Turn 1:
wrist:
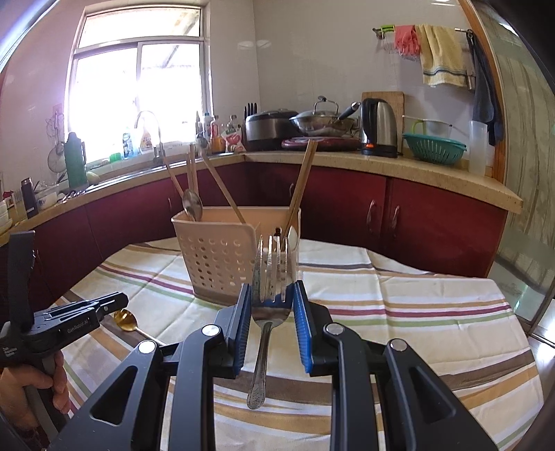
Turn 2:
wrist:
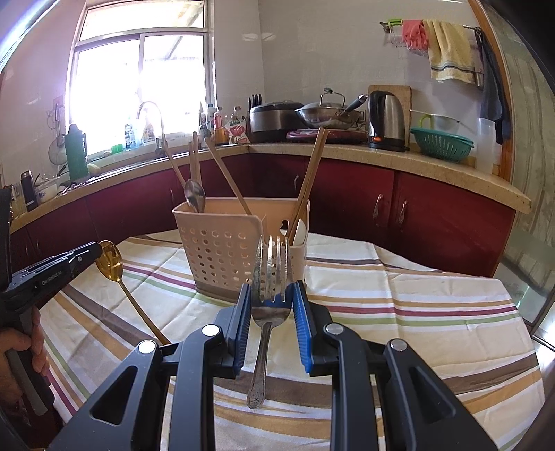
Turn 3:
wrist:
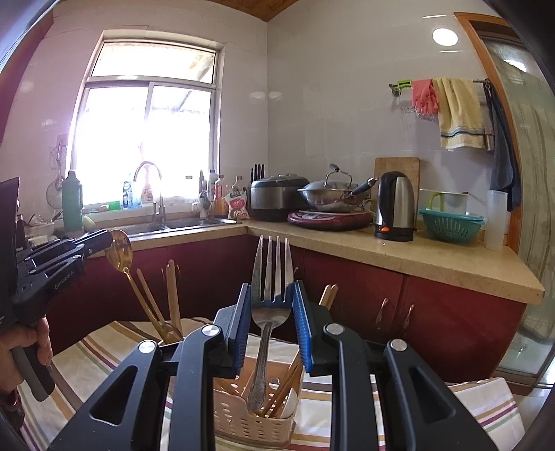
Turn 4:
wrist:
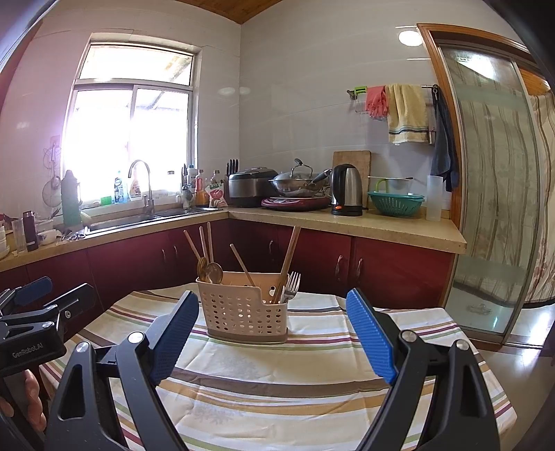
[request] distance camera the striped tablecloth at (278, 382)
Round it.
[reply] approximately 31 centimetres
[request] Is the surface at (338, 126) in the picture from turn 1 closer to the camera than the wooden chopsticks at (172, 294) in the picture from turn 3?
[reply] no
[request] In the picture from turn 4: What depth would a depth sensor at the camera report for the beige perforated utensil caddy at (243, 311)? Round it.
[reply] approximately 40 centimetres
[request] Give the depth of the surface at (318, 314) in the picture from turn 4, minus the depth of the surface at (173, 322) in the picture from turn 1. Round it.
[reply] 23 centimetres
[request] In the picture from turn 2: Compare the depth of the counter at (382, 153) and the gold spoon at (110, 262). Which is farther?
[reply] the counter
